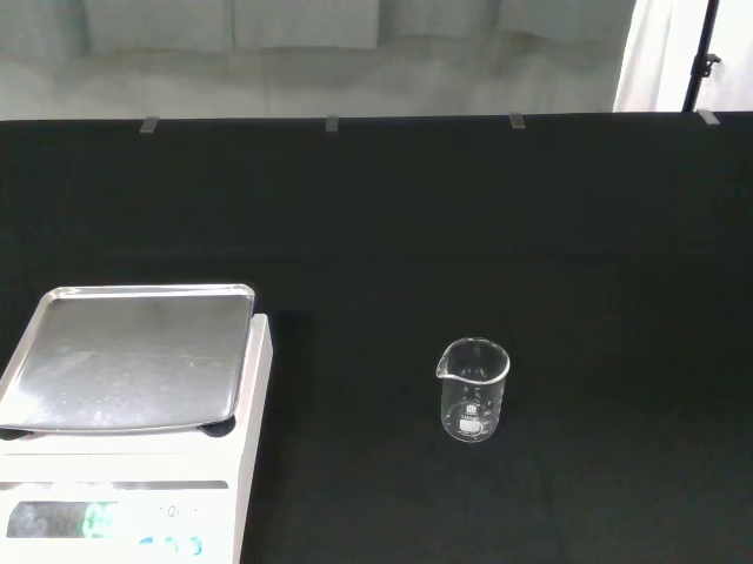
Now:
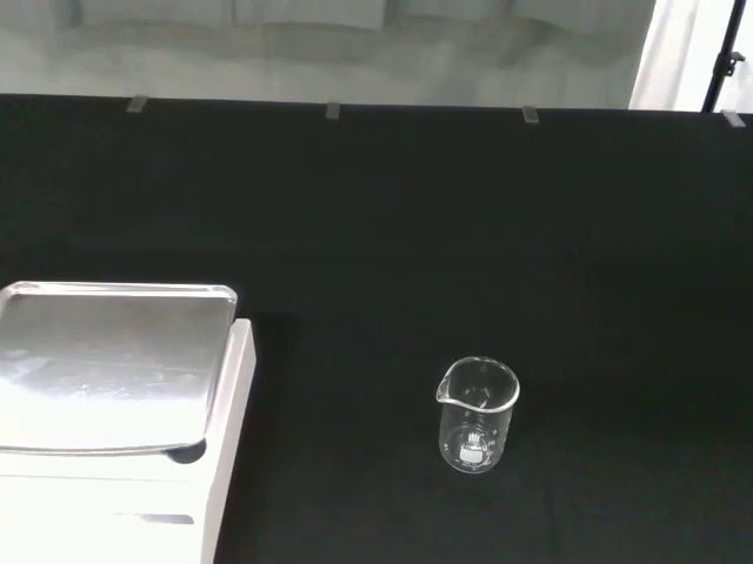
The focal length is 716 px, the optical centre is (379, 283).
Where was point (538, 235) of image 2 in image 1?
[527, 231]
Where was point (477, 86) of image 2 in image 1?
[467, 96]
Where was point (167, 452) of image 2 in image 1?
[201, 428]
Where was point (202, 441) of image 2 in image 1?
[232, 417]
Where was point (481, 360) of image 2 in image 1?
[475, 340]
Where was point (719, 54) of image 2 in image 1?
[696, 56]
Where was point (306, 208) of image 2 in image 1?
[312, 215]
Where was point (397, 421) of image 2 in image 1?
[403, 400]
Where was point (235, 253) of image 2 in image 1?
[249, 258]
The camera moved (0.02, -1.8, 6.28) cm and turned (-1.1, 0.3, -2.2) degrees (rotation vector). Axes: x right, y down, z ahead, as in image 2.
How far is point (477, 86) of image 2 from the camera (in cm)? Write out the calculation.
Same point in image 1: (467, 96)
Lens distortion: small
With the camera's turn undone = (467, 96) rotated by (1.1, -0.3, 2.2) degrees = (471, 85)
Disparity in x = 471 - 477 = -6 px, too small to triangulate
Depth: about 127.5 cm
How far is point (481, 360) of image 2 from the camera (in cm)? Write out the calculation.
Same point in image 1: (475, 340)
Lens distortion: small
With the camera's turn undone = (475, 340) rotated by (1.1, -0.3, 2.2) degrees = (469, 330)
Disparity in y = 330 - 360 = -30 px
Pixels from centre = 330 - 283 = 47 px
Depth = (focal length * move down - pixels from centre * move ahead) / disparity = (716 * (-1.8) - 47 * 6.28) / (-30) = (-1288.8 - 295.16) / (-30) = -1583.96 / (-30) = 52.8 cm
